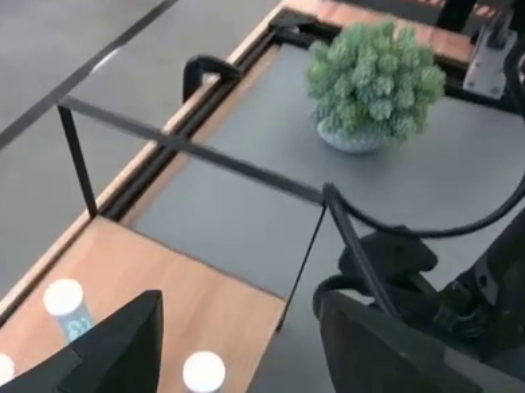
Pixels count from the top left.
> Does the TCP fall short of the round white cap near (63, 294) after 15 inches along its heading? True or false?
false
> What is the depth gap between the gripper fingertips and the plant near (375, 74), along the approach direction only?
37.3 centimeters
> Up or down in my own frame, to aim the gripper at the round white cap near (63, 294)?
down
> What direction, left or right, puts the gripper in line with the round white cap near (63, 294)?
left
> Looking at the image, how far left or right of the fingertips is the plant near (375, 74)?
right 16.3 centimeters
